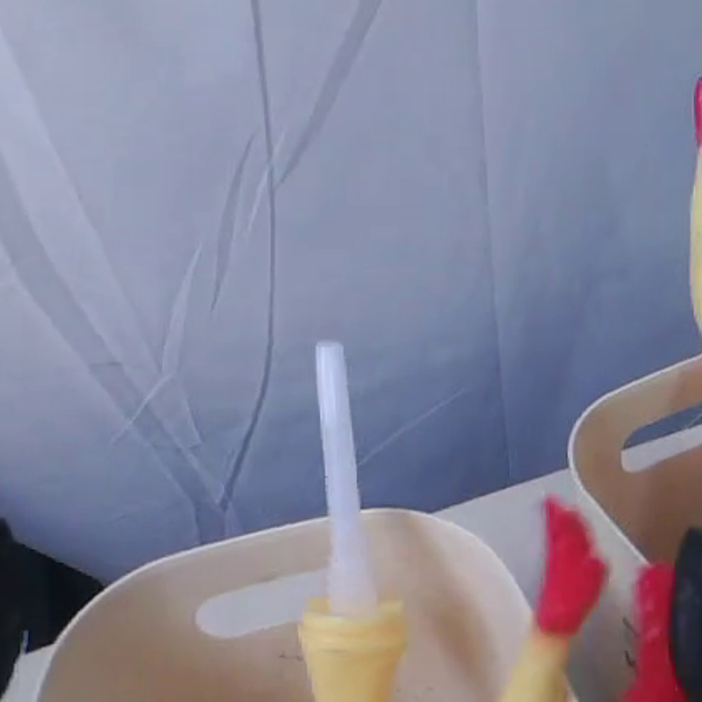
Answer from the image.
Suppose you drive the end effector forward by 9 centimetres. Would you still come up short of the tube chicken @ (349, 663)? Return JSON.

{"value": true}

